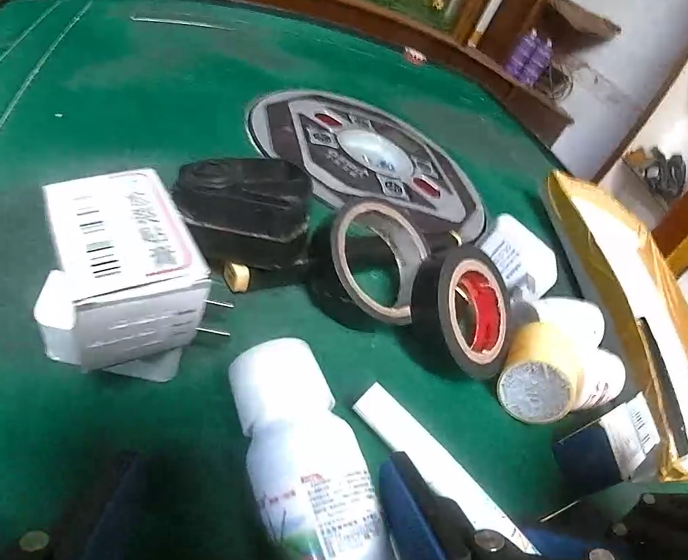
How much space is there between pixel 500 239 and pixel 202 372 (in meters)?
0.18

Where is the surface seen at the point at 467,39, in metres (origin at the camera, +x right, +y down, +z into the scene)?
(0.490, -0.890, 1.329)

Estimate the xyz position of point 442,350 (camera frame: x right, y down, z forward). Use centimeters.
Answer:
(4.1, 2.8, 16.9)

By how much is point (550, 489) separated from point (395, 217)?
0.15 metres

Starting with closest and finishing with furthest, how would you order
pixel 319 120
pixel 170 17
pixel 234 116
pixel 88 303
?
1. pixel 88 303
2. pixel 234 116
3. pixel 319 120
4. pixel 170 17

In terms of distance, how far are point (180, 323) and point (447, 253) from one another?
118 mm

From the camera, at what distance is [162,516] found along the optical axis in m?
0.10

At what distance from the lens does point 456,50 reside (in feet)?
4.38

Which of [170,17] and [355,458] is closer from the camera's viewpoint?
[355,458]

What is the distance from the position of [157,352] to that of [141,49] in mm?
324

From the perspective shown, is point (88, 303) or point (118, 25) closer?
point (88, 303)

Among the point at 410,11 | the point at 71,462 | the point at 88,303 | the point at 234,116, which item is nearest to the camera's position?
the point at 88,303

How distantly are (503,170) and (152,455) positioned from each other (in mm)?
433

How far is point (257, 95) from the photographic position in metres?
0.30

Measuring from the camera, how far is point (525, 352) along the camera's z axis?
182mm

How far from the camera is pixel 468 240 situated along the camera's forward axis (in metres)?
0.28

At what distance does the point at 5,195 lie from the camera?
5.90 inches

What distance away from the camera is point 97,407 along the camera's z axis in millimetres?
113

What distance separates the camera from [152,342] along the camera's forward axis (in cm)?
10.2

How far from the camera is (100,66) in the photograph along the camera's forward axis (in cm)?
26.2

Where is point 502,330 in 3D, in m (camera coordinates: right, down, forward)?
(0.078, 0.022, 0.195)

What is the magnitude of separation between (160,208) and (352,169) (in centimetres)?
18.7
